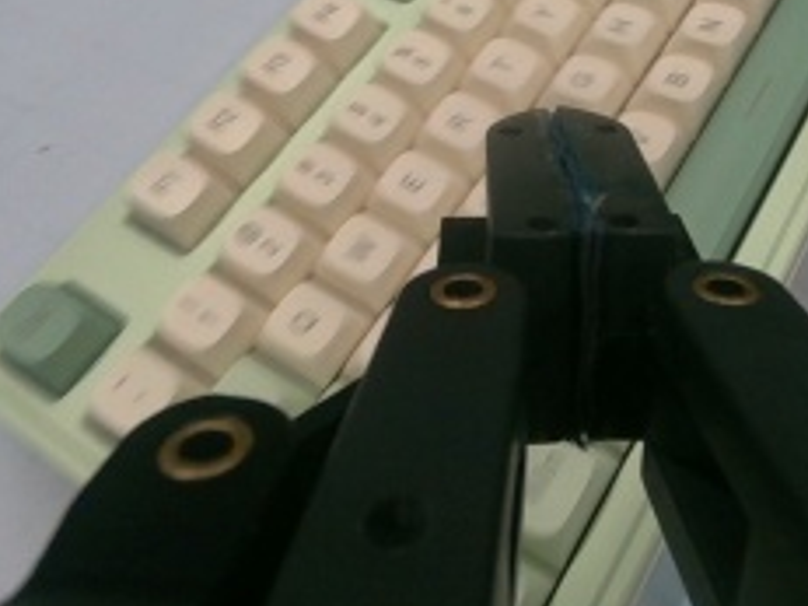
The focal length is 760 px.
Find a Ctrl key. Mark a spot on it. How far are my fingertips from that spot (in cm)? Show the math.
Where the fingertips would meet: at (544, 192), depth ≈ 10.8 cm
Ctrl key: at (54, 331), depth ≈ 15.0 cm
Forward = object depth - fingertip depth = 15.0 - 10.8 = 4.2 cm
Right of the fingertips ≈ -9.6 cm
Down from the fingertips ≈ 2.6 cm
Distance = √(forward² + right² + down²) = √(4.2² + (-9.6)² + 2.6²) = 10.8 cm
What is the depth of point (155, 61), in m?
0.243
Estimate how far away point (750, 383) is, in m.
0.065
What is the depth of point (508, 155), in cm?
10.3
